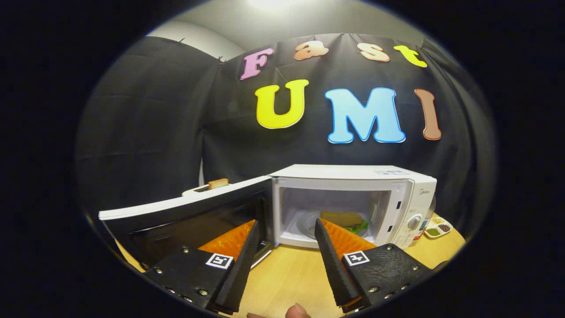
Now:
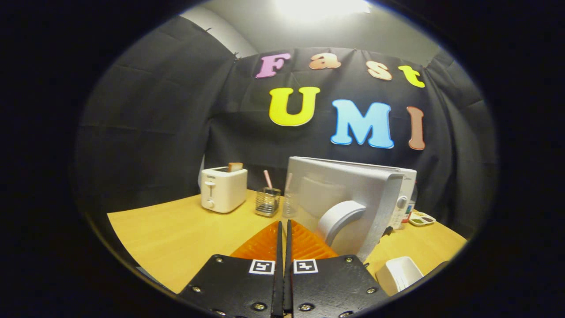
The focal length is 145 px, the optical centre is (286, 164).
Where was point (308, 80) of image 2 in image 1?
[295, 73]
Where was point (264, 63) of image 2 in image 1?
[247, 63]
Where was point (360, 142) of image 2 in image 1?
[364, 138]
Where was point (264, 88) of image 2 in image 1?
[249, 90]
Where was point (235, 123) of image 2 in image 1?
[226, 132]
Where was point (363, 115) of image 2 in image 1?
[364, 105]
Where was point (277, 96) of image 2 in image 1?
[263, 96]
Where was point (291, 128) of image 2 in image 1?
[282, 131]
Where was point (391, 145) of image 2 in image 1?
[402, 138]
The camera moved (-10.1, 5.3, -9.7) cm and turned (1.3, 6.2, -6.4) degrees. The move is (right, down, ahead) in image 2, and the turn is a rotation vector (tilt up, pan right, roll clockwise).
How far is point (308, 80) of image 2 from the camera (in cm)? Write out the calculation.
In image 1: (295, 73)
Lens distortion: too large to triangulate
Depth by eye ≈ 76.9 cm
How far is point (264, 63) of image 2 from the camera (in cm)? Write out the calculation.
In image 1: (247, 63)
Lens distortion: too large to triangulate
Depth by eye ≈ 87.5 cm
